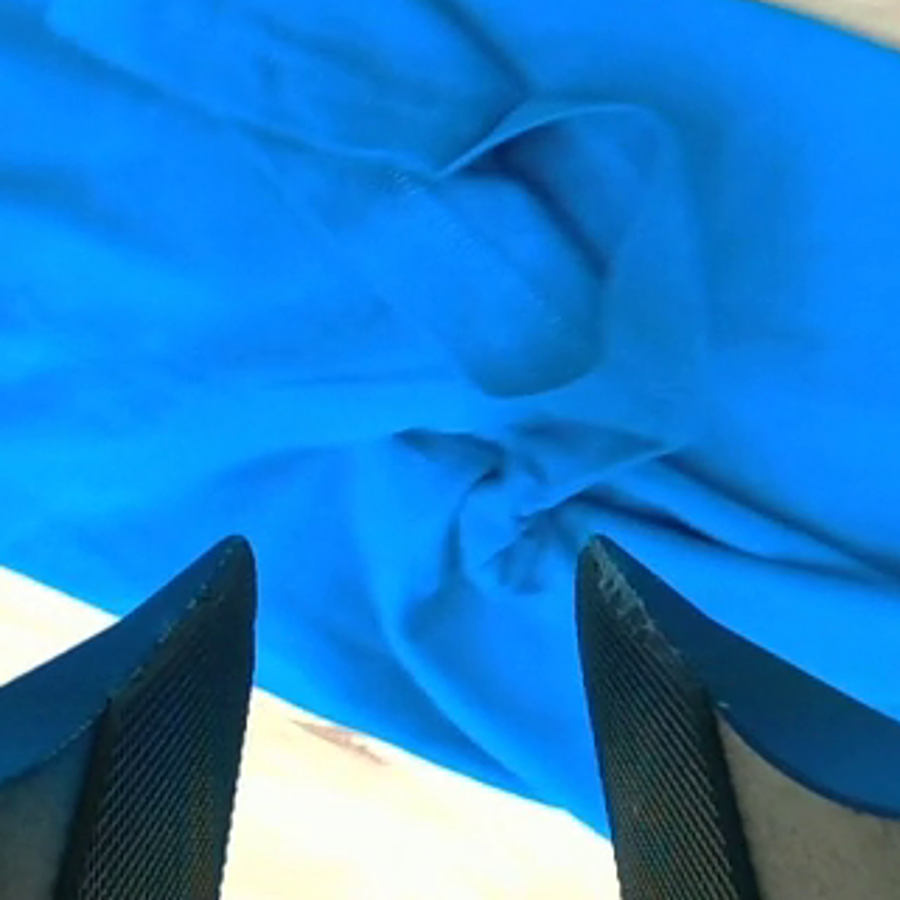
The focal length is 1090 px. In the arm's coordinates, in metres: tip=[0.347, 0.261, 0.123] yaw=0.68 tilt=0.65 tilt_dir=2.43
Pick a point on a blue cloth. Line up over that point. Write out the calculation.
Blue cloth: at (96, 178)
Where the gripper would land: (472, 424)
Offset right in the picture ~ -0.083 m
Offset up in the picture ~ 0.050 m
Picture right, in the arm's axes = (cos(yaw), sin(yaw)) = (cos(0.68), sin(0.68)) = (0.778, 0.629)
Picture up, in the arm's axes = (-sin(yaw), cos(yaw)) = (-0.629, 0.778)
Move = offset right * picture right + offset up * picture up = -0.083 * (0.778, 0.629) + 0.050 * (-0.629, 0.778) = (-0.096, -0.013) m
Target = tip + move = (0.347, 0.261) + (-0.096, -0.013) = (0.251, 0.248) m
Length of the move = sqrt((-0.096)**2 + (-0.013)**2) = 0.097 m
Lined up to begin with (within 0.02 m)? 0.097 >= 0.02, so no
